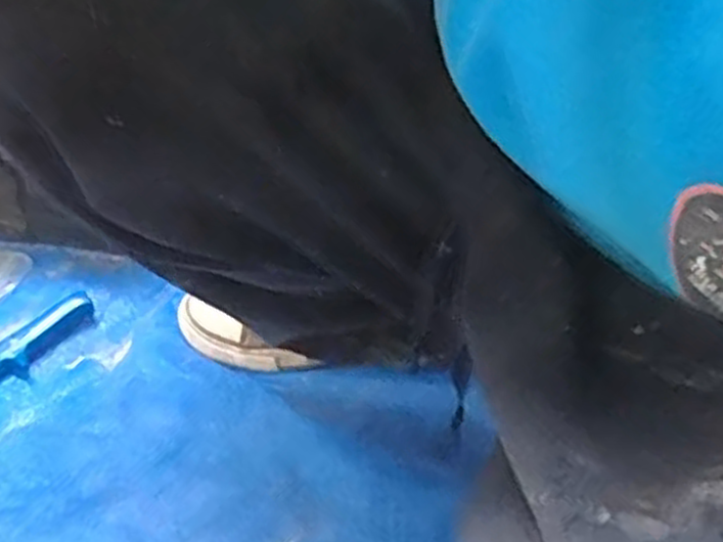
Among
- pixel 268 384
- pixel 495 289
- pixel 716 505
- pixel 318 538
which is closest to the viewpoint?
pixel 716 505

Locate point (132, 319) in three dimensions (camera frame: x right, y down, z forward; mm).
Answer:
(-196, 41, 670)

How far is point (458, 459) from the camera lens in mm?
605

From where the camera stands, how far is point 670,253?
10.75 inches

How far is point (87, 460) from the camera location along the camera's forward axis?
0.582 metres

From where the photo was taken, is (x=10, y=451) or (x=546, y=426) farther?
(x=10, y=451)

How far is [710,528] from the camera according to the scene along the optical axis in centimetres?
22.0

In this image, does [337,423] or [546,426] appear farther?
[337,423]

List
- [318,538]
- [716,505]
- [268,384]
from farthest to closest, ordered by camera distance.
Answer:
1. [268,384]
2. [318,538]
3. [716,505]

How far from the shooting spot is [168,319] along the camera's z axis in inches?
26.26

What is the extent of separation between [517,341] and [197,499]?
1.197 ft

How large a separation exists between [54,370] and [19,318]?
6.4cm

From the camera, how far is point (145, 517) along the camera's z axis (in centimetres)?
56.8

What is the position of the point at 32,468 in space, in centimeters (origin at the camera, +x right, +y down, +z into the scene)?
(-23.9, 14.3, 57.3)

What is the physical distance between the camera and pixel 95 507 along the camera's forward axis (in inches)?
22.29

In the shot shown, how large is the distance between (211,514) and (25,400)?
0.177 m

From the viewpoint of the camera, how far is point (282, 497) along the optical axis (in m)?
0.586

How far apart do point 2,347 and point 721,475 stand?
556 millimetres

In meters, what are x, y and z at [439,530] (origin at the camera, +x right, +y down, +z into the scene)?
(0.050, 0.175, 0.577)

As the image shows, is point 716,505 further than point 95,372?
No

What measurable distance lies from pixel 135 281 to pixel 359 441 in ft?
0.795

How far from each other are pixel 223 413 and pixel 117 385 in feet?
0.293

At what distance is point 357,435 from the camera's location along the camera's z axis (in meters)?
0.616
